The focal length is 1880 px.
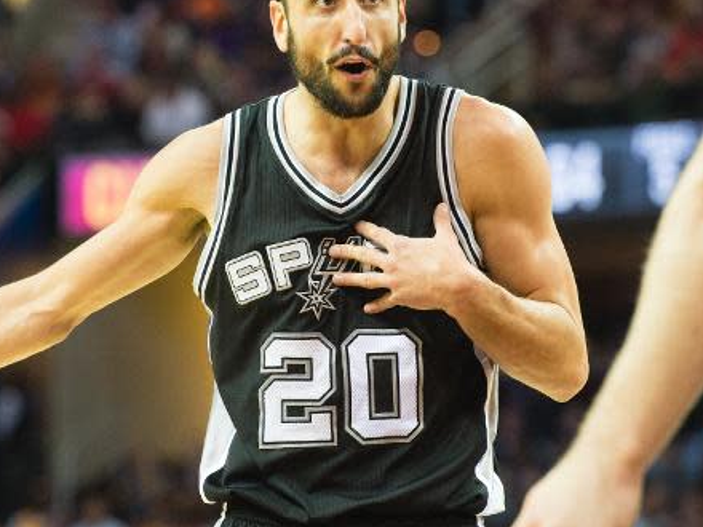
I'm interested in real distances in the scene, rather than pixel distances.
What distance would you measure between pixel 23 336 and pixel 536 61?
11584 millimetres

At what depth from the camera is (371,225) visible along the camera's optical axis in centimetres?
463

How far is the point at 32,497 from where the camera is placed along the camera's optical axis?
16.9 metres

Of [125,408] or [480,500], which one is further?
[125,408]

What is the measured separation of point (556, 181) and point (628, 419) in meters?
12.5

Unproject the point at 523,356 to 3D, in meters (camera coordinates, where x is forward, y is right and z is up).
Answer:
(4.63, 0.42, -0.23)

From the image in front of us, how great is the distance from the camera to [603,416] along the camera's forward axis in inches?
105

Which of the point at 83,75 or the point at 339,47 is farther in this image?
the point at 83,75

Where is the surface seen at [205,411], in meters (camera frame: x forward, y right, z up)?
(18.70, -1.46, -1.47)

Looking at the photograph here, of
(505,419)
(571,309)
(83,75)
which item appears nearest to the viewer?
(571,309)

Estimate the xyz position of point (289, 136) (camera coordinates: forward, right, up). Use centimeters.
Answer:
(510, -17, 35)

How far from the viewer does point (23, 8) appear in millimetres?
21220

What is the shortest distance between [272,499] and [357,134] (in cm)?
101

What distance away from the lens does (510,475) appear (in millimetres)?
14345

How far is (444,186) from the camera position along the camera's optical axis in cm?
490

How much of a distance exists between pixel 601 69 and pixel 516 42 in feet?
2.73

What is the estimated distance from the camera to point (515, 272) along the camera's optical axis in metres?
4.84

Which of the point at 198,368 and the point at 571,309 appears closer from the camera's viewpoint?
the point at 571,309

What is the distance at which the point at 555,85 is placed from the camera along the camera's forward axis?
51.9 feet

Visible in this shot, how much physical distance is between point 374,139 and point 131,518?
11.2 meters

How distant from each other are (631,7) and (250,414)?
1219cm

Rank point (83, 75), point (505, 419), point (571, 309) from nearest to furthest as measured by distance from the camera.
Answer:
point (571, 309), point (505, 419), point (83, 75)

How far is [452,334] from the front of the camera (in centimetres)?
481
